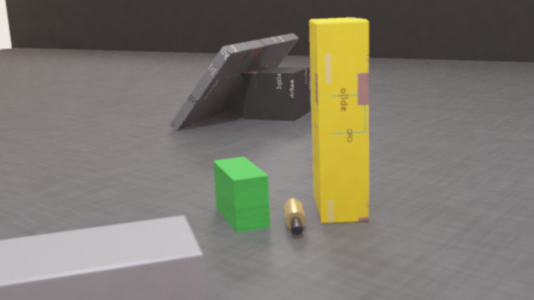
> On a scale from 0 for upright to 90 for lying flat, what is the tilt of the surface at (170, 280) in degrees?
~0 deg
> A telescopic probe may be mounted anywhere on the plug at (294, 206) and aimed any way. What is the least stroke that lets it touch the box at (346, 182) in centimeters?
~0.8 centimetres
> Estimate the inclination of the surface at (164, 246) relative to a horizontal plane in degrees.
~0 deg
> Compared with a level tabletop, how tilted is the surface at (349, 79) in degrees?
~90 deg
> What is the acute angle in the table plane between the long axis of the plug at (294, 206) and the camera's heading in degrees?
~0 deg
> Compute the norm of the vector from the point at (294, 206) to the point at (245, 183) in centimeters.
~2.7 centimetres
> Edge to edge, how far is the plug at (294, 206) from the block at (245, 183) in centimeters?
~0.7 centimetres
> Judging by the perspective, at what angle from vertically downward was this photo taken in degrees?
~76 deg
